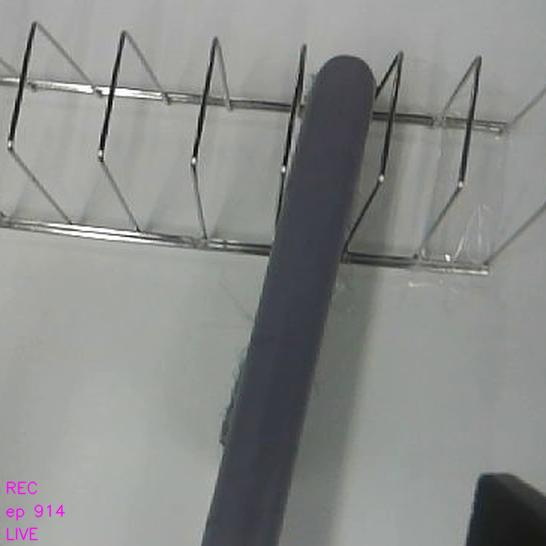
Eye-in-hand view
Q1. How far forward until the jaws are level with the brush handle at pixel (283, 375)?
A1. 15.7 centimetres

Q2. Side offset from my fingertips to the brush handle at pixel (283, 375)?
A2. Right 2.3 centimetres

